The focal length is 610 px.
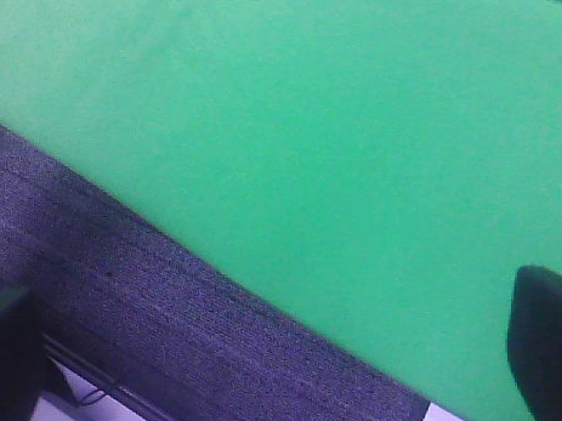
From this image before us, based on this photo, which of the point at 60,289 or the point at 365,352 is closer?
the point at 365,352

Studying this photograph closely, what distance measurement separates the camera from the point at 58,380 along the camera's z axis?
69.2cm

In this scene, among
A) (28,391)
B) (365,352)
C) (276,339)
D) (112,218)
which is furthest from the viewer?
(112,218)

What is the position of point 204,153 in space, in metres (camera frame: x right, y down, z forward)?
(-0.043, -0.032, 0.336)

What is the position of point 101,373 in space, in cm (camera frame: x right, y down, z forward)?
(-23.4, 21.1, 80.9)

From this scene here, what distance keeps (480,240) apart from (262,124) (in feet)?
0.43

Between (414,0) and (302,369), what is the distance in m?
0.71

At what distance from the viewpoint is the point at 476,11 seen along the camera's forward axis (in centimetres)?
35.8

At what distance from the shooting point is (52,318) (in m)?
1.00

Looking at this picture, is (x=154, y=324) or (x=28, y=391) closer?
(x=28, y=391)

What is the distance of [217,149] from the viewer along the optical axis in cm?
33.7

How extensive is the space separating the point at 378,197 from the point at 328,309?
0.215 feet

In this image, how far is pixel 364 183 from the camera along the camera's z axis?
329mm

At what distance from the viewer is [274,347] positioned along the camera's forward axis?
977 mm

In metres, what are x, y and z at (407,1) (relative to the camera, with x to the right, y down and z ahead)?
(0.076, -0.126, 0.361)

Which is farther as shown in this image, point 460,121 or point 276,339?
point 276,339

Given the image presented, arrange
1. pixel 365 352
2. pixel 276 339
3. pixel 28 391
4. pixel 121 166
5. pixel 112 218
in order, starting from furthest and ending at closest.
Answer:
pixel 112 218 → pixel 276 339 → pixel 121 166 → pixel 365 352 → pixel 28 391

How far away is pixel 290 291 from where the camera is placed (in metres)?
0.31

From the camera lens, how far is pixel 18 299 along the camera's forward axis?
0.366 feet

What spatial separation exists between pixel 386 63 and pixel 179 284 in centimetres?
73.0

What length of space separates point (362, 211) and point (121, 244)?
2.556 ft

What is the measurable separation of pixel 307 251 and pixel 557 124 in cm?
15.5

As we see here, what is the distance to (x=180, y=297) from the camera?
1.00 m
